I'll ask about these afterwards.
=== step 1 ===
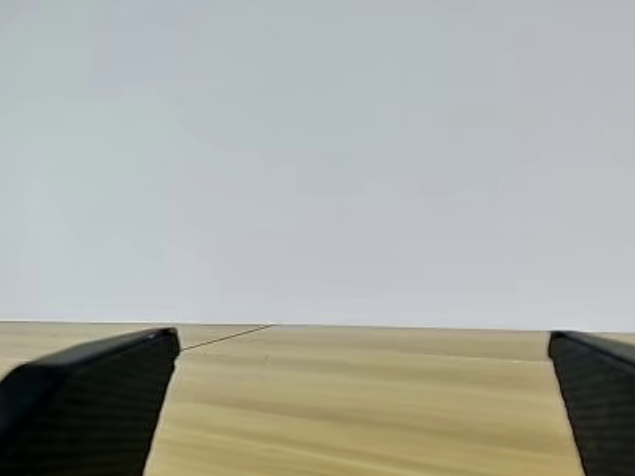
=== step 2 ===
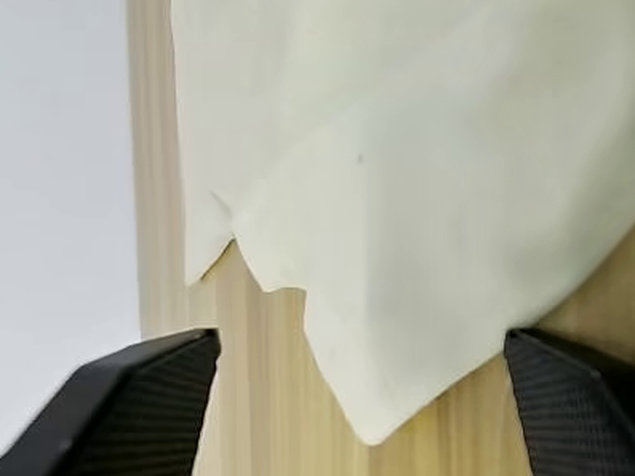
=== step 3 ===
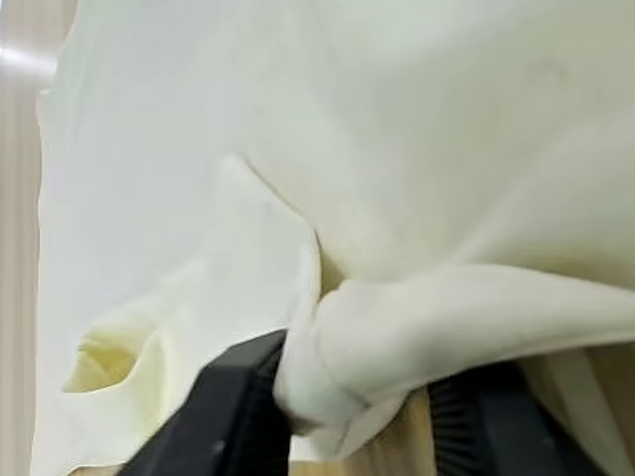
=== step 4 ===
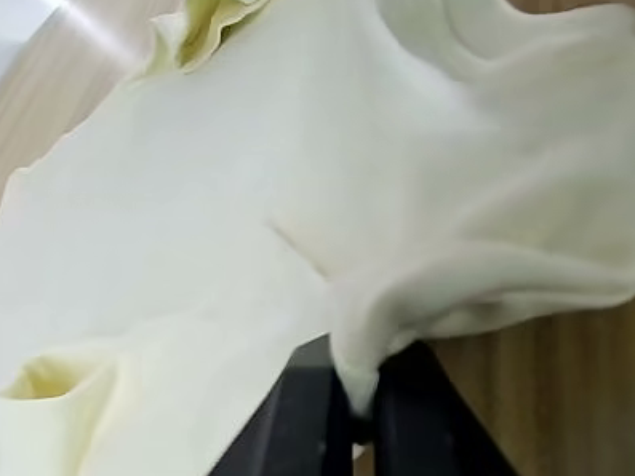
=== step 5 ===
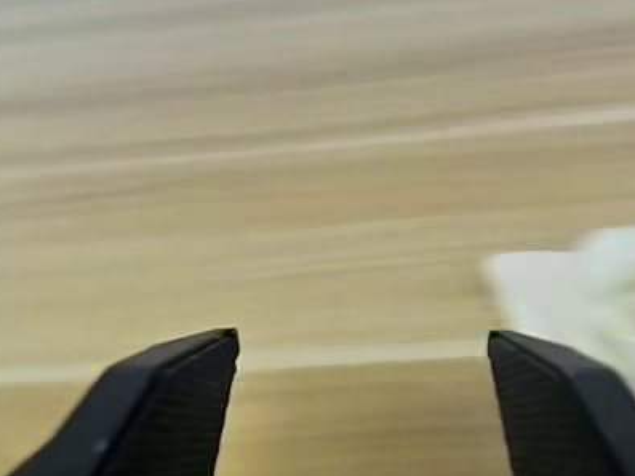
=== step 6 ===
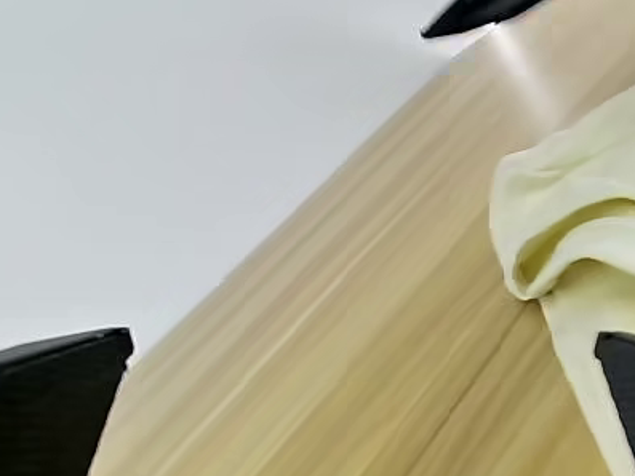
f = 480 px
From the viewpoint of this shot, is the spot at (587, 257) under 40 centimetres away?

Yes.

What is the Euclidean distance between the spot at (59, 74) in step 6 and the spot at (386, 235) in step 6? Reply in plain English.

The actual distance between the spot at (59, 74) in step 6 and the spot at (386, 235) in step 6 is close to 43.5 centimetres.

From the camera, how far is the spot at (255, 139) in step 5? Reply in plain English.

The depth of the spot at (255, 139) in step 5 is 25.2 centimetres.

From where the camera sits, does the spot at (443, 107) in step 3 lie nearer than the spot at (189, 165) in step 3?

Yes.

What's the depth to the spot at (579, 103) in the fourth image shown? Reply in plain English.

From where the picture was taken, the spot at (579, 103) in the fourth image shown is about 12.5 centimetres away.

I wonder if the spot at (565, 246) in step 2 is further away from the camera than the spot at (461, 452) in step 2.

No.

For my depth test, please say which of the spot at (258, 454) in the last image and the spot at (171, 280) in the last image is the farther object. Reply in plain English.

Of the two, the spot at (258, 454) in the last image and the spot at (171, 280) in the last image, the farther is the spot at (171, 280) in the last image.

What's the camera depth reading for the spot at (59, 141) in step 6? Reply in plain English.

The distance between the lens and the spot at (59, 141) in step 6 is 59.5 centimetres.

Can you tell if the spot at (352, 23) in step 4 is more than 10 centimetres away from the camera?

Yes.

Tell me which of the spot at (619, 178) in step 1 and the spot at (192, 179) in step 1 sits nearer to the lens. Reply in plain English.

Of the spot at (619, 178) in step 1 and the spot at (192, 179) in step 1, the lower depth value goes to the spot at (619, 178) in step 1.

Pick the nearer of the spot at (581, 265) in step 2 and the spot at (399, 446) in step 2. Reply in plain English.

Between the spot at (581, 265) in step 2 and the spot at (399, 446) in step 2, the one more in the foreground is the spot at (581, 265) in step 2.

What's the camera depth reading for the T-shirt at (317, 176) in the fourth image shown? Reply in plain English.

The distance from the camera to the T-shirt at (317, 176) in the fourth image shown comes out to 19.0 centimetres.

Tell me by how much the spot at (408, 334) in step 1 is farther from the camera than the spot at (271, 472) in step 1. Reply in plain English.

Taking the spot at (271, 472) in step 1 as the reference, the spot at (408, 334) in step 1 is farther away by 32.8 centimetres.

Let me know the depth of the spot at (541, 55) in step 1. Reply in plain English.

The image puts the spot at (541, 55) in step 1 at a depth of 55.3 centimetres.

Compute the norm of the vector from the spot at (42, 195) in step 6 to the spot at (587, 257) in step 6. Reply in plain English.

From the spot at (42, 195) in step 6 to the spot at (587, 257) in step 6 it is 58.3 centimetres.

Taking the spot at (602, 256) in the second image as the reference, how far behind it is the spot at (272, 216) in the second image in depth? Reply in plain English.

The range offset of the spot at (272, 216) in the second image beyond the spot at (602, 256) in the second image is 11.7 centimetres.

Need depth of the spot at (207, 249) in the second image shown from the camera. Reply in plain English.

Looking through the camera, the spot at (207, 249) in the second image shown is about 29.1 centimetres away.

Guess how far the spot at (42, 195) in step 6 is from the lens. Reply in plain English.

Judging by eye, the spot at (42, 195) in step 6 is 58.8 centimetres from the camera.

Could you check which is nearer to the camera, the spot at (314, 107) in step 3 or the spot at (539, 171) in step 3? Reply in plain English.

For the spot at (314, 107) in step 3 versus the spot at (539, 171) in step 3, closer to the camera is the spot at (539, 171) in step 3.

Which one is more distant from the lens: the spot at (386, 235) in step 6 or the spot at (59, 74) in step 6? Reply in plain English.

Checking the spot at (386, 235) in step 6 against the spot at (59, 74) in step 6, the farther from the camera turns out to be the spot at (59, 74) in step 6.

